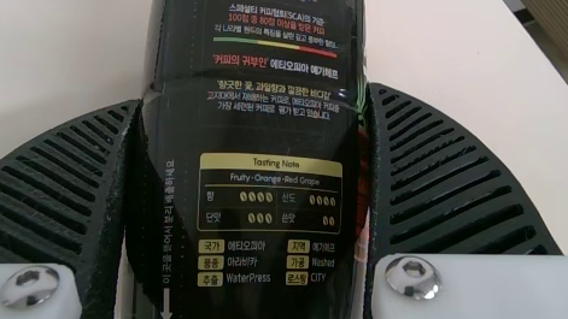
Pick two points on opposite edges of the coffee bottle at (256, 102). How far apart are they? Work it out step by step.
Physical size ≈ 5.1 cm
Edge pixels: (142, 98), (363, 106)
Size in the image = √((363 - 142)² + (106 - 98)²) = 221 px
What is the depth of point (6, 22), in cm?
19.2
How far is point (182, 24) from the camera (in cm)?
10.5
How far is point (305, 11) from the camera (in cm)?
10.9
